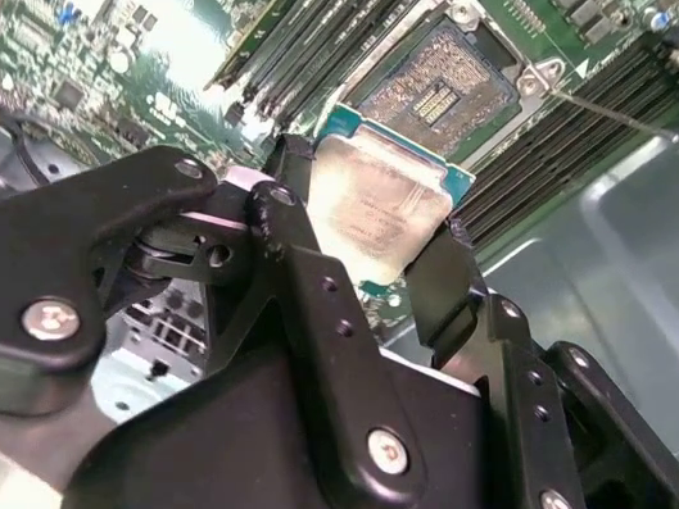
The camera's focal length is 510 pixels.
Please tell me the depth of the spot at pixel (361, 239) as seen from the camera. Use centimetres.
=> About 15.1 centimetres from the camera.
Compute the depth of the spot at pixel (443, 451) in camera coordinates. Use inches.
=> 3.0 inches, roughly.
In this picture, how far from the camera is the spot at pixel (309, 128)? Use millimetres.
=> Maybe 244 millimetres.
